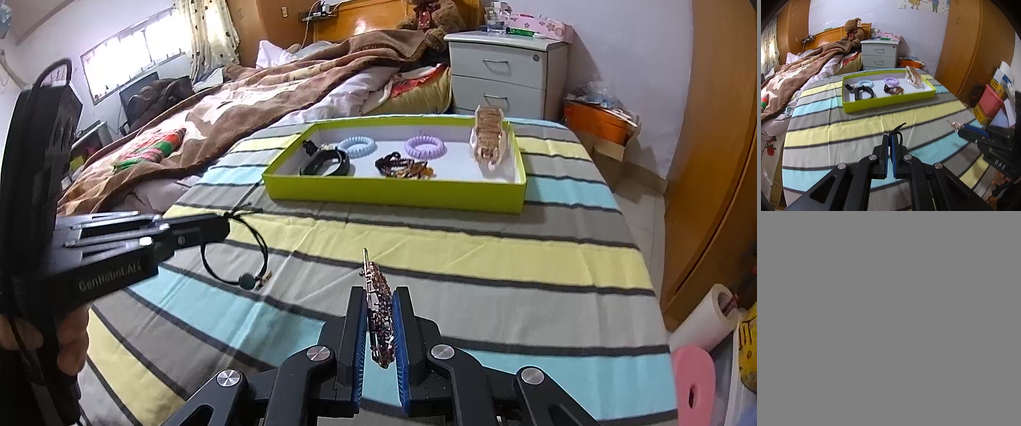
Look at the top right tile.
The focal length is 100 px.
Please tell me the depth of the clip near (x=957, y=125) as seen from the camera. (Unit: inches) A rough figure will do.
6
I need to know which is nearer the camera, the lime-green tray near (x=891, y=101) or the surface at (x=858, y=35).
lime-green tray near (x=891, y=101)
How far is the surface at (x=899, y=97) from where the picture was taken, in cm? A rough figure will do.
25
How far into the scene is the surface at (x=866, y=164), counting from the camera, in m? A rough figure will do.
0.07
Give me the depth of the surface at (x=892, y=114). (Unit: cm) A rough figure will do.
24
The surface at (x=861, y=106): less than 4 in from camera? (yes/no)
no
